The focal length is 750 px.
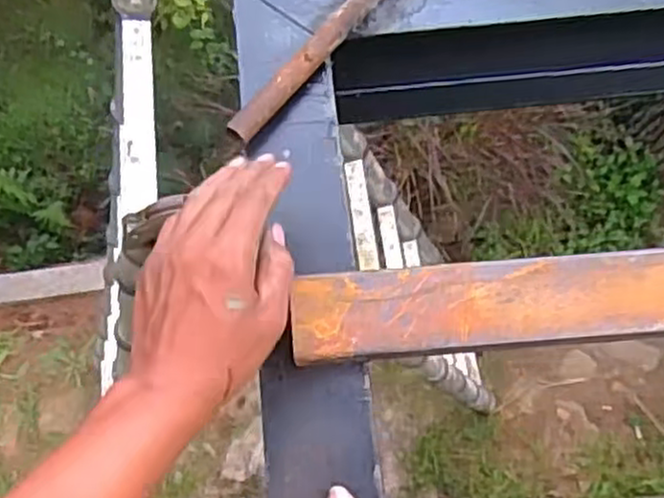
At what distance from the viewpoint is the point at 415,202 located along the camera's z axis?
8.636ft

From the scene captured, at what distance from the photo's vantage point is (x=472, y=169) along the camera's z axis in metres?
2.62

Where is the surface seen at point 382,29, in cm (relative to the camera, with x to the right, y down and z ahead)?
(4.3, -18.6, 62.1)

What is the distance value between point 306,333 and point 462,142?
7.232 feet

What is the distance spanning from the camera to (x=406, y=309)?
51.5 cm

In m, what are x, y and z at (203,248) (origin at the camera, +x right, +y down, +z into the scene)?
(-0.074, 0.000, 0.427)

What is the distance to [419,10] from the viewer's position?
0.62 meters

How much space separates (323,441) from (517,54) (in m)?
0.53

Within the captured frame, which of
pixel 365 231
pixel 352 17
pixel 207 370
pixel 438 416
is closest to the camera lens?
pixel 207 370

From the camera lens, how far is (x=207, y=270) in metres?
0.42

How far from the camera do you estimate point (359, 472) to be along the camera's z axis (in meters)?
0.51

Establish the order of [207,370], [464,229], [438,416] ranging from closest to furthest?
[207,370] → [464,229] → [438,416]

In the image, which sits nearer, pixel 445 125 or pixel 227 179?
pixel 227 179

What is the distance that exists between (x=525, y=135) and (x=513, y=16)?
1.91 meters

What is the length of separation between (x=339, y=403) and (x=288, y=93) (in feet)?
0.78

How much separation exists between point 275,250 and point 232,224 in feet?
0.13

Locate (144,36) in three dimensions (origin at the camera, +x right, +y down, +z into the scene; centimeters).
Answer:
(-26.2, -29.5, 101.2)

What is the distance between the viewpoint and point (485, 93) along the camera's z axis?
2.984 feet

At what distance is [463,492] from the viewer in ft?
9.23

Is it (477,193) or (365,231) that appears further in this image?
(477,193)

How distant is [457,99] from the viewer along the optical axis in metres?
0.91

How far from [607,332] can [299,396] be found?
212 mm

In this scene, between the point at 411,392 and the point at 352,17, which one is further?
the point at 411,392
